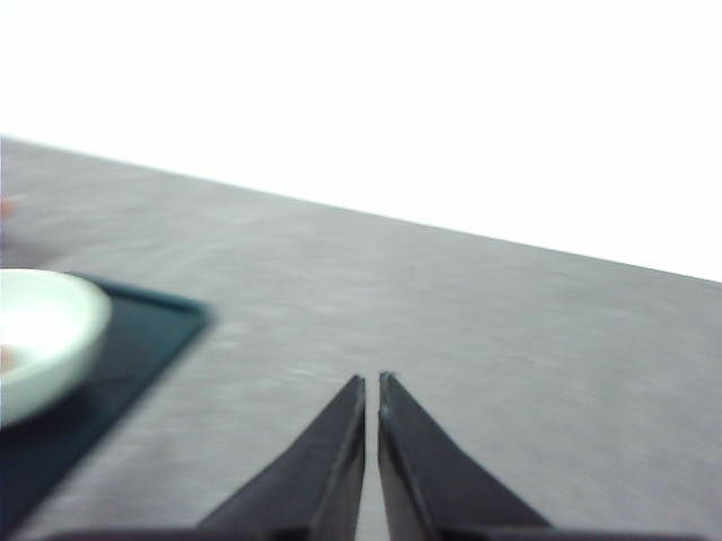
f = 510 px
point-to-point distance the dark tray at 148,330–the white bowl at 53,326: 7.5 centimeters
